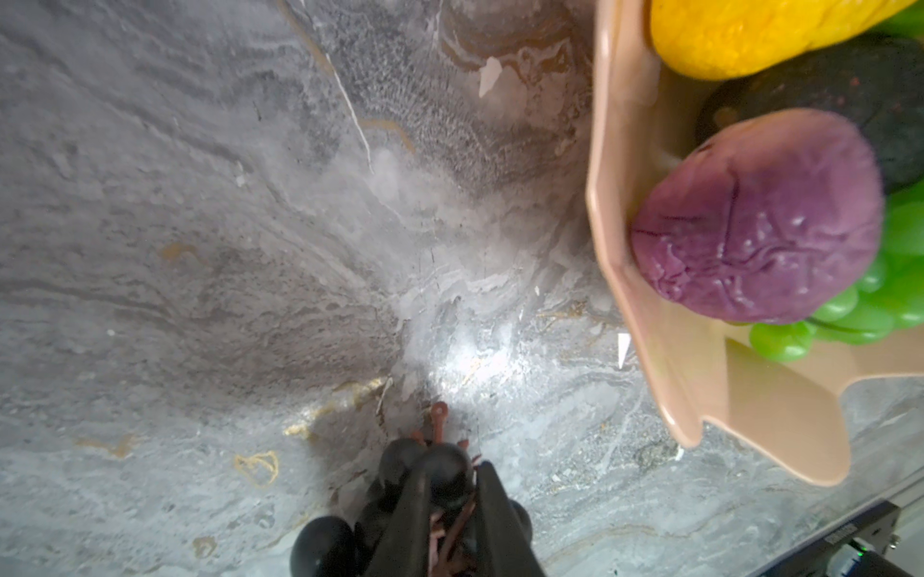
If an object sitting exactly at the photo's centre swapped places with the small yellow plastic fruit located at (717, 39), which way would the small yellow plastic fruit located at (717, 39) move, left or right?
Answer: Left
Should the camera swing left or right to bring the small yellow plastic fruit located at (717, 39) toward the centre of the view?
Answer: Right
With a gradient filter shading the lower part of the frame, which of the small yellow plastic fruit located at (717, 39) or the small purple plastic fruit located at (758, 227) receives heavier shading?
Answer: The small purple plastic fruit
If the image is covered over from the bottom upward, is the small purple plastic fruit located at (758, 227) hidden before the small yellow plastic fruit located at (717, 39)?
Answer: Yes
